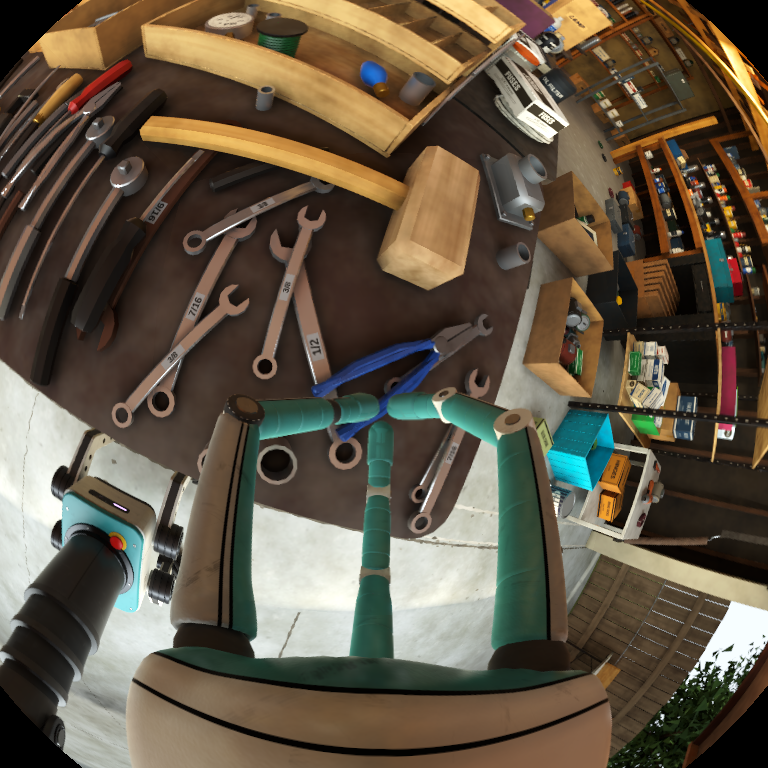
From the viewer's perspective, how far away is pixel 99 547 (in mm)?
330

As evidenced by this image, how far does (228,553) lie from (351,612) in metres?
1.40

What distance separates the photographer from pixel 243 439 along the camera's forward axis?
0.251 feet

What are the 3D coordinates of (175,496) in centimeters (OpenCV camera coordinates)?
(-50.2, 27.1, 54.9)

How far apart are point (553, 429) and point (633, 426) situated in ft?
2.00

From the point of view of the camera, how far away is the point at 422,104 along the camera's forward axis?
26.7 cm

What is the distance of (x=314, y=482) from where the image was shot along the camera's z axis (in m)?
0.24

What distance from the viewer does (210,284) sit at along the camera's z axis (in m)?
0.20

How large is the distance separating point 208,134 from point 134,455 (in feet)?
3.18

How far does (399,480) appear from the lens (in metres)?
0.28

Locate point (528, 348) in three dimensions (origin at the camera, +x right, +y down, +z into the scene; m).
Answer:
(0.730, -0.179, 1.358)

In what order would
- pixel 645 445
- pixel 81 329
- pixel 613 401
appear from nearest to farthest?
pixel 81 329 → pixel 645 445 → pixel 613 401

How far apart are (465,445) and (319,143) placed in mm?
361

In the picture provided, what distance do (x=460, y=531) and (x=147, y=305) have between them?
142.9 cm

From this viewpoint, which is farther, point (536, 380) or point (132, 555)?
point (536, 380)

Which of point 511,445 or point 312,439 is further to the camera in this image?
point 312,439

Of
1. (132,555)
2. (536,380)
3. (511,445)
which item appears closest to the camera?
(511,445)

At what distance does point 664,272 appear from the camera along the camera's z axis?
1.53 m

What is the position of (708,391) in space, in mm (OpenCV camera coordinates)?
(3131, 72, 1582)

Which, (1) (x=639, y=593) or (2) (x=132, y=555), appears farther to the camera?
(1) (x=639, y=593)

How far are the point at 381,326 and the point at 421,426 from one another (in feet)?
0.34

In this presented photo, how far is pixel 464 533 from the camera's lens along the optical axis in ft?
4.14

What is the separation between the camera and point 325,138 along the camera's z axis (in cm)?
22.9
